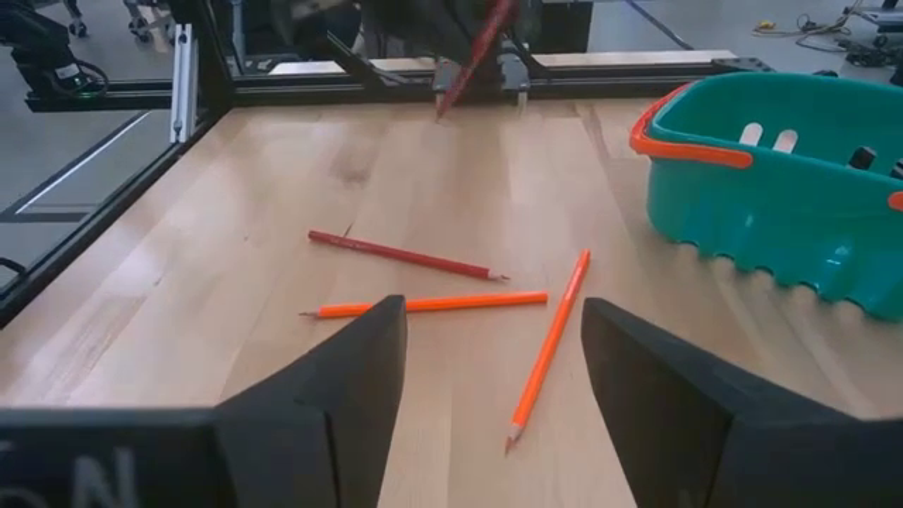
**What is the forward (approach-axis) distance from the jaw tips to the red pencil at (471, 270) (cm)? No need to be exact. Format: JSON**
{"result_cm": 23}

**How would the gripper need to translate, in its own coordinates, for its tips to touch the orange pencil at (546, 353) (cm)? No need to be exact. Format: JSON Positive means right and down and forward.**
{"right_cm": 5, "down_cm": 10, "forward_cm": 15}

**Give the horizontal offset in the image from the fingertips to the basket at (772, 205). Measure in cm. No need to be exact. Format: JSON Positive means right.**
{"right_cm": 19}

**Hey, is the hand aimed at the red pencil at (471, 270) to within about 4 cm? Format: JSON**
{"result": false}

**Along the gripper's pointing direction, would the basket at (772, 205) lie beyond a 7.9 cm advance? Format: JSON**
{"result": true}

